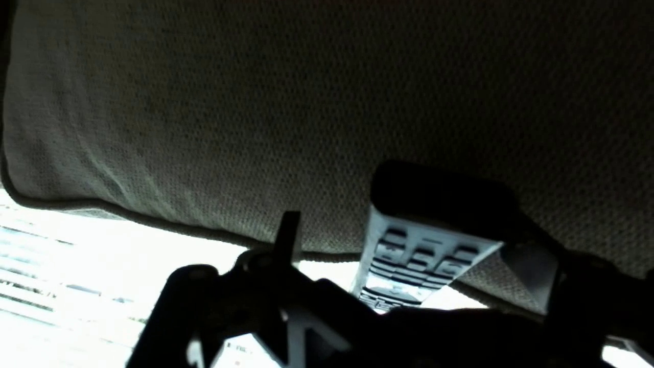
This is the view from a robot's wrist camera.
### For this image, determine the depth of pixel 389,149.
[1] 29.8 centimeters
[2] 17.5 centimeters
[2] 17.5 centimeters

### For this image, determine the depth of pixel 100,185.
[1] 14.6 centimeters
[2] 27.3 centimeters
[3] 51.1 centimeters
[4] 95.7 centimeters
[2] 27.3 centimeters

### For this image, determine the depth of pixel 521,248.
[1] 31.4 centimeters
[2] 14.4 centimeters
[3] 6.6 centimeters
[2] 14.4 centimeters

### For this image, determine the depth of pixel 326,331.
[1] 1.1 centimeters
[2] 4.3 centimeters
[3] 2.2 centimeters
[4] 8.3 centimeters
[4] 8.3 centimeters

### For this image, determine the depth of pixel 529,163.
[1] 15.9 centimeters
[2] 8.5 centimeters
[1] 15.9 centimeters

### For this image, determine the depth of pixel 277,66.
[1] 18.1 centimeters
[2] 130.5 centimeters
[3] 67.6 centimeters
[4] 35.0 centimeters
[1] 18.1 centimeters

